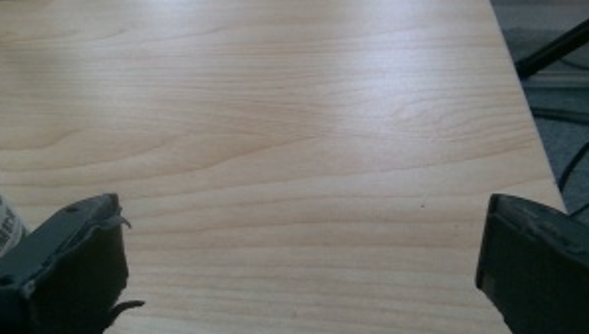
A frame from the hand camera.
**Question:** Is it the spot at pixel (174, 28) or the spot at pixel (386, 283) that's closer to the camera? Reply in plain English.
**Answer:** Pretty sure it's the spot at pixel (386, 283).

**Question:** The spot at pixel (335, 279) is how far from the camera? Reply in plain English.
**Answer:** Roughly 130 mm.

**Question:** Tell me how far into the scene the spot at pixel (127, 234) sits, measured from the camera. Reply in plain English.
**Answer:** The spot at pixel (127, 234) sits about 147 mm away.

**Question:** Where along the depth axis is the spot at pixel (228, 168), counting from the camera? Reply in plain English.
**Answer:** Estimated at 167 mm.

